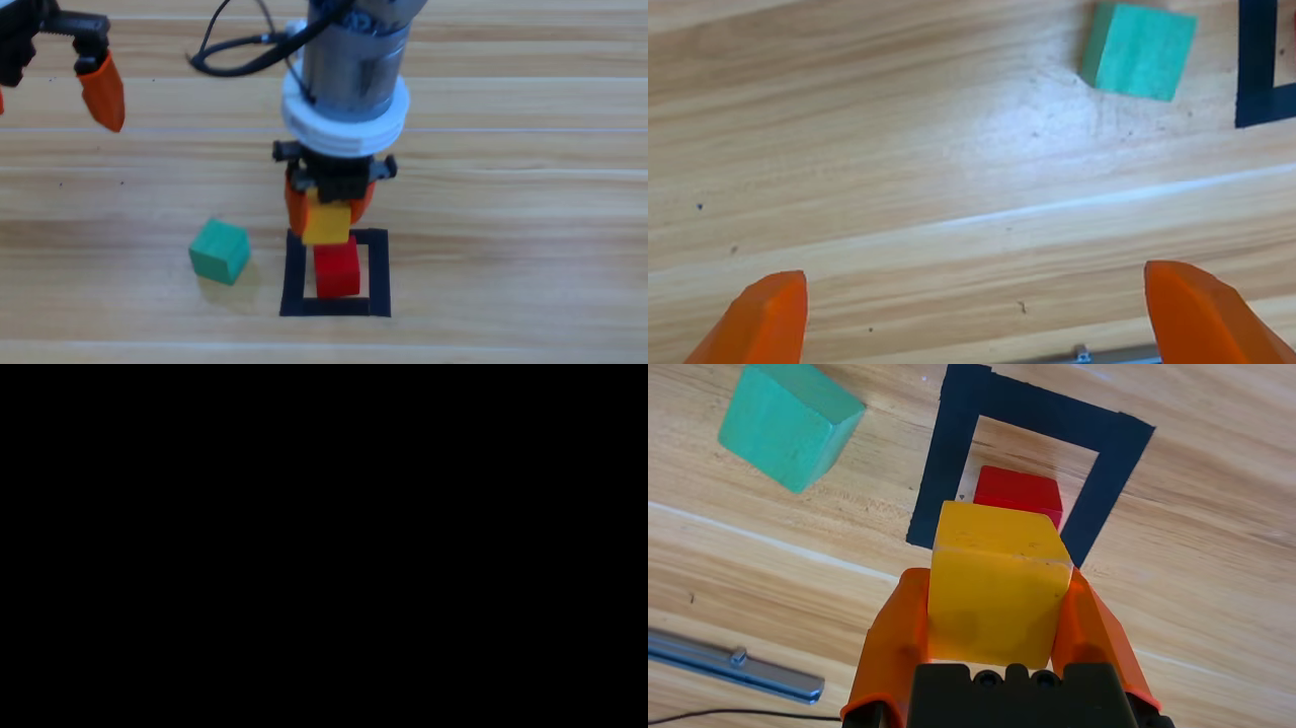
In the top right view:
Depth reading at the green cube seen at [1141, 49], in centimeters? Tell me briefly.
From the lens, the green cube seen at [1141, 49] is about 27.2 centimetres away.
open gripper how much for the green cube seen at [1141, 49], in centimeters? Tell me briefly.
Side to side, the width of the green cube seen at [1141, 49] is about 5.5 centimetres.
